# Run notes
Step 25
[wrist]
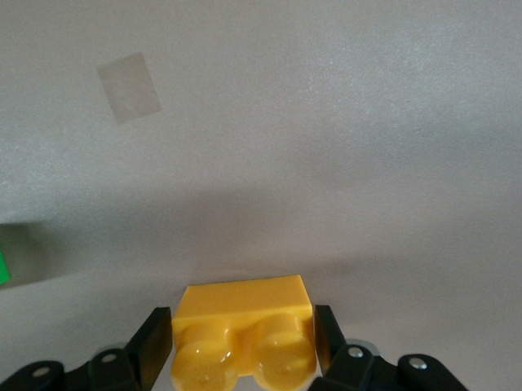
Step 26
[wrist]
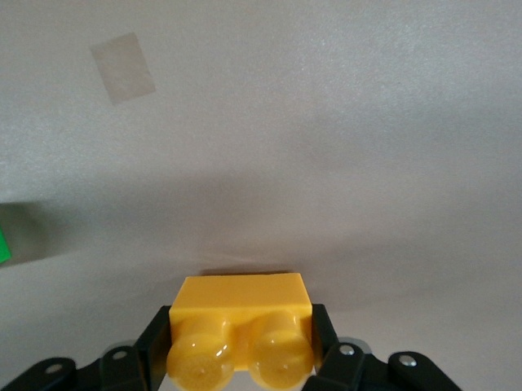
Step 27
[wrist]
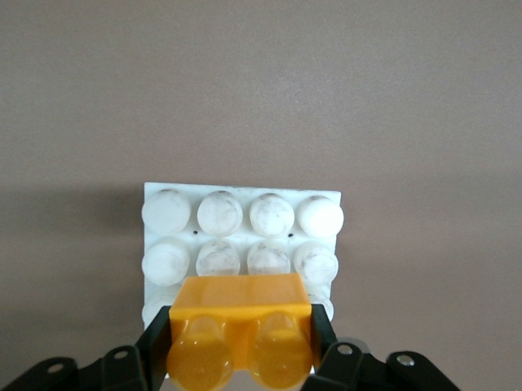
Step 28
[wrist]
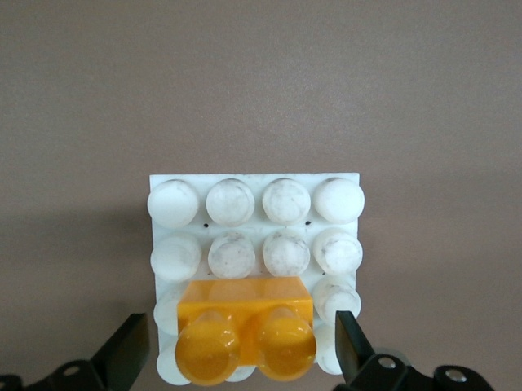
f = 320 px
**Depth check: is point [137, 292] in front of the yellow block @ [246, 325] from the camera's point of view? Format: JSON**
{"value": false}

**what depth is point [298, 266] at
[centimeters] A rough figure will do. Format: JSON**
{"value_cm": 18}

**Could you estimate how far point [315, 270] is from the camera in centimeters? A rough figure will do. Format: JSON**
{"value_cm": 19}

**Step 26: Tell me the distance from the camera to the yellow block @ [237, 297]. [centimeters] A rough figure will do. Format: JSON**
{"value_cm": 14}

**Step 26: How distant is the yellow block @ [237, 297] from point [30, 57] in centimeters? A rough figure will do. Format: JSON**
{"value_cm": 15}

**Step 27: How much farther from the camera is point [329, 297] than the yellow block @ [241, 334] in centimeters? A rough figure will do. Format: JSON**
{"value_cm": 7}

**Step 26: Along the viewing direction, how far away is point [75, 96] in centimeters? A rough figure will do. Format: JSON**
{"value_cm": 16}

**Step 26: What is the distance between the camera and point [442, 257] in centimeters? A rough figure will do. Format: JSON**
{"value_cm": 19}

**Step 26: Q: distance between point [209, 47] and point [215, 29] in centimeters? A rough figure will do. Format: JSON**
{"value_cm": 1}

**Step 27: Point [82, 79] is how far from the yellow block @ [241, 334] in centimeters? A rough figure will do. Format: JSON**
{"value_cm": 17}

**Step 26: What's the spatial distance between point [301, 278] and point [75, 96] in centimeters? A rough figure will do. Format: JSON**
{"value_cm": 15}

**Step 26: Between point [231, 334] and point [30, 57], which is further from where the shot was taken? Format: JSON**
{"value": "point [30, 57]"}

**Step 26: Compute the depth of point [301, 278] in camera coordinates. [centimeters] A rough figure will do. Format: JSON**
{"value_cm": 17}

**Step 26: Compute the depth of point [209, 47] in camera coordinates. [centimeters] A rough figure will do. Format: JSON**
{"value_cm": 16}

